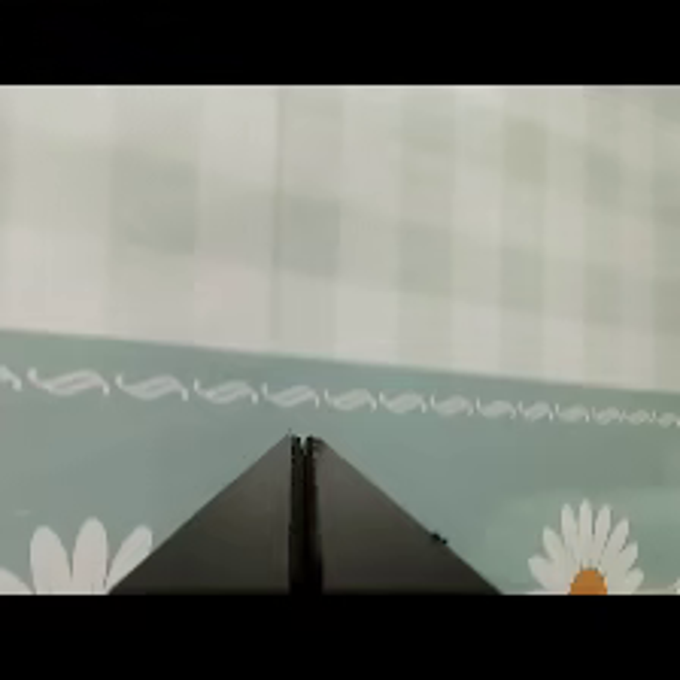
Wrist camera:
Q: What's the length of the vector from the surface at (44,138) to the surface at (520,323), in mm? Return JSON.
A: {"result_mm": 280}
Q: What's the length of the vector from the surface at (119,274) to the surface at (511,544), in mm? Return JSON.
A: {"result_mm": 267}
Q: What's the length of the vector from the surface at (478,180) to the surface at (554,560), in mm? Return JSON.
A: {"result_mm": 230}
